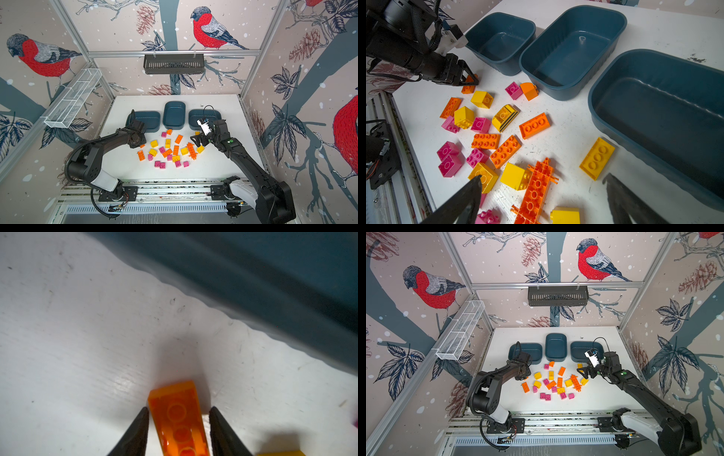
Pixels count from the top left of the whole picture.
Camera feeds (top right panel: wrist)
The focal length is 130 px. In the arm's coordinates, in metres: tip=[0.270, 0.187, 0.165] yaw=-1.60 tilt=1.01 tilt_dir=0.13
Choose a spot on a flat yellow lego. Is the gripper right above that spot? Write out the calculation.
Flat yellow lego: at (596, 158)
Where the gripper would land: (564, 184)
Error right in the image ≈ 0.062 m
Error up in the image ≈ 0.038 m
Image right, in the arm's axes = (cos(yaw), sin(yaw)) = (cos(-1.60), sin(-1.60)) = (-0.029, -1.000)
Image up, in the arm's axes = (-sin(yaw), cos(yaw)) = (1.000, -0.029)
Move = error right × image right + error up × image up = 0.062 × (-0.029, -1.000) + 0.038 × (1.000, -0.029) = (0.036, -0.063) m
Goal = tip + move = (0.270, 0.187) + (0.036, -0.063) = (0.306, 0.124) m
Length of the move = √(0.036² + (-0.063)²) = 0.073 m
Lined up (within 0.02 m)? 0.073 ≥ 0.02, so no
